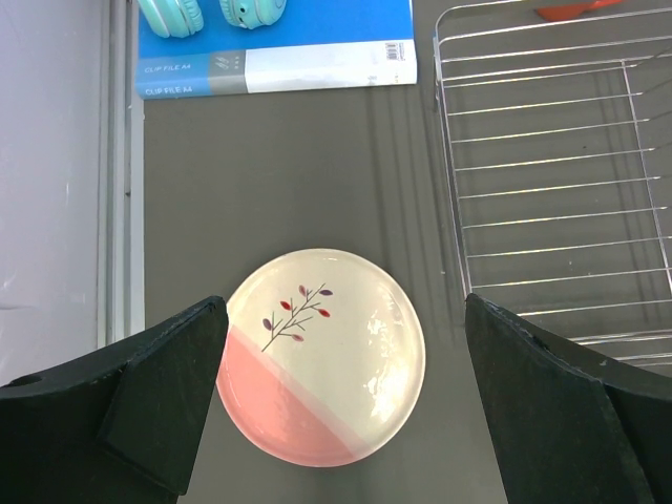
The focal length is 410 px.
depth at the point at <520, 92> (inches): 17.6
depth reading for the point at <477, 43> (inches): 18.1
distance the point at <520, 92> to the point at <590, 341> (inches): 10.7
